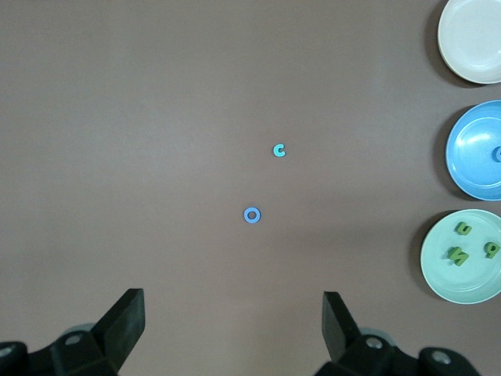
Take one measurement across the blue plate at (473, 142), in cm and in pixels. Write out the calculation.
Physical span: about 17.7 cm
Opposite edges: (473, 107), (473, 196)
Apparent span = 196 - 107 = 89 px
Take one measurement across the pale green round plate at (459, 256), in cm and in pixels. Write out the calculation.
Physical span: about 19.3 cm
Opposite edges: (461, 211), (461, 303)
Apparent span = 303 - 211 = 92 px
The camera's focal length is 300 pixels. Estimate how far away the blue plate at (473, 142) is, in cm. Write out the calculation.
Depth = focal length * physical span / apparent span = 300 * 17.7 / 89 = 59.7 cm
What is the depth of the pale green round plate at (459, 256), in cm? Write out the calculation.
Depth = focal length * physical span / apparent span = 300 * 19.3 / 92 = 62.9 cm
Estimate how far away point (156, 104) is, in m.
0.613
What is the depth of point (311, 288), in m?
0.644
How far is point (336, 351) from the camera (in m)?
0.123
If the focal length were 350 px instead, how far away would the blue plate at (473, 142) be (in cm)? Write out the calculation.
Depth = focal length * physical span / apparent span = 350 * 17.7 / 89 = 69.6 cm
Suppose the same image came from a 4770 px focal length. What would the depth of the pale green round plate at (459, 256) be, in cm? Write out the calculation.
Depth = focal length * physical span / apparent span = 4770 * 19.3 / 92 = 1000.7 cm
